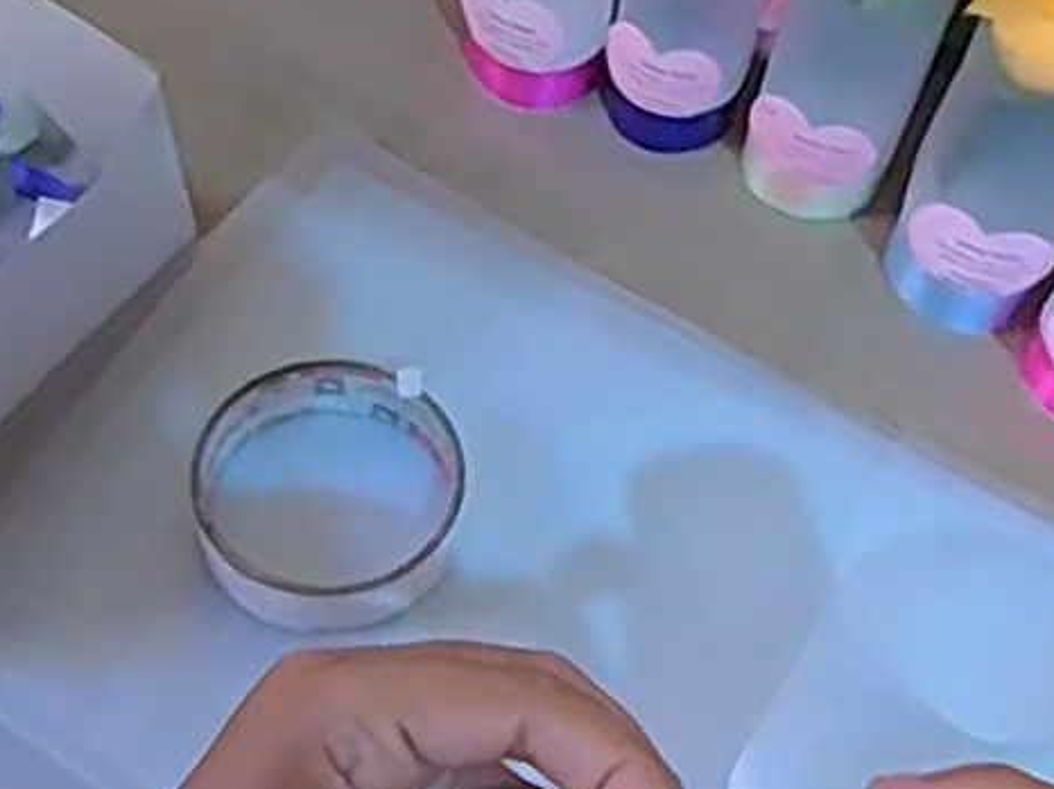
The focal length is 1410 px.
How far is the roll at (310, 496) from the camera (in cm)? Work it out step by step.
Edges: (188, 492), (465, 492)
Real size ≈ 8.4 cm
Size in the image = 465 - 188 = 277 px
Depth = focal length · real size / size in the image = 1410 · 8.4 / 277 = 42.8 cm
